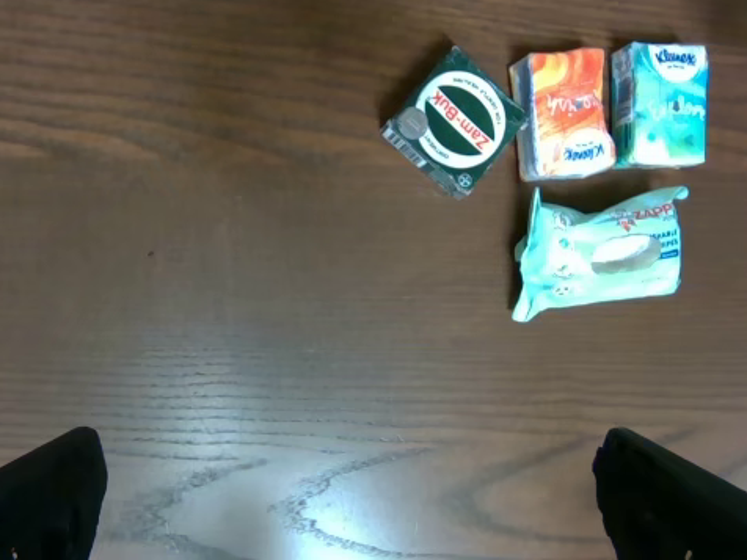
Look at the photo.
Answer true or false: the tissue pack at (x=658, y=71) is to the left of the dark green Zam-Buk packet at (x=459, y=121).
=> false
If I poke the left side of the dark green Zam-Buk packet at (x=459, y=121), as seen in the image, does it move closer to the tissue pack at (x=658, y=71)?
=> yes
